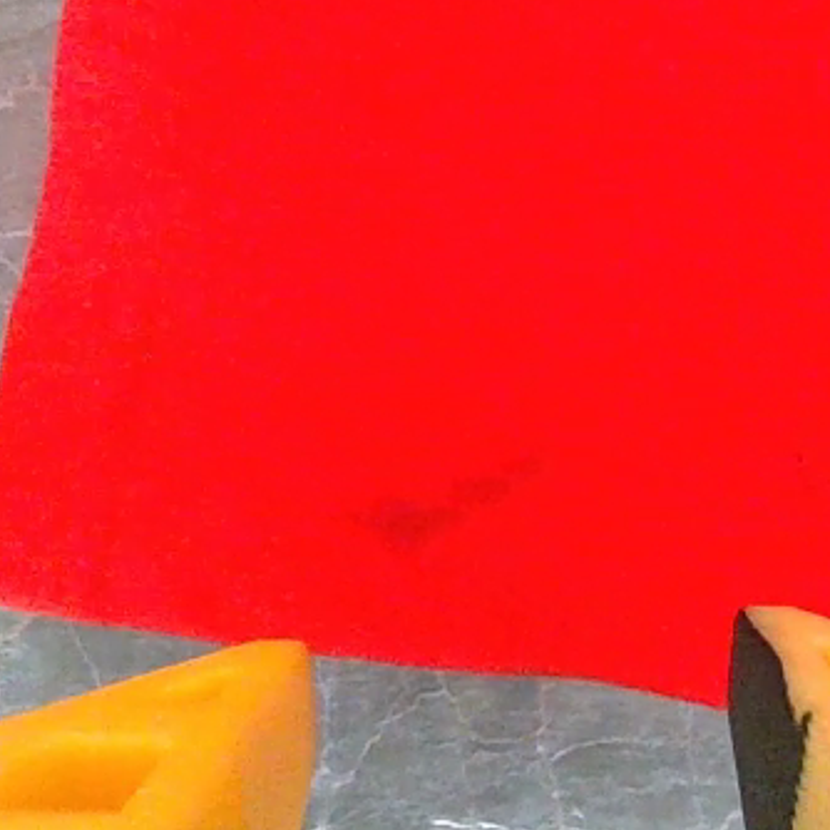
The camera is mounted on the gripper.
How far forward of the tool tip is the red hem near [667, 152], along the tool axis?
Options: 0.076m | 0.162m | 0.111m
0.076m
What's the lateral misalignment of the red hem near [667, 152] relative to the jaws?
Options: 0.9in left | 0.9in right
0.9in right
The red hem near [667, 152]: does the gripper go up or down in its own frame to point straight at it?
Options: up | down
up
